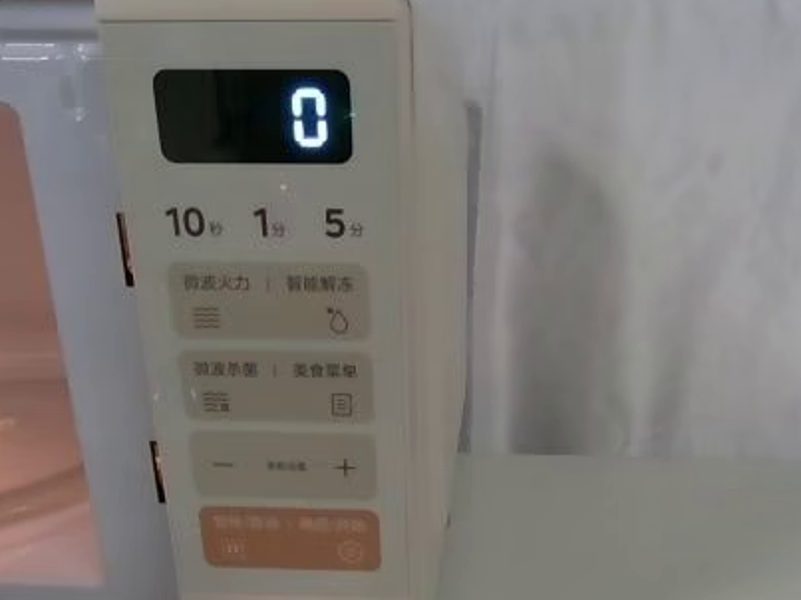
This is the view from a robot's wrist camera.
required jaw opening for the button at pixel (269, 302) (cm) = 2.2
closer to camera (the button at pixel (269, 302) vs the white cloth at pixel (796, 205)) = button
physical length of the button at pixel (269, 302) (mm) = 58
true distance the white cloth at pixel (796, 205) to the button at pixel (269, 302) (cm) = 43.6
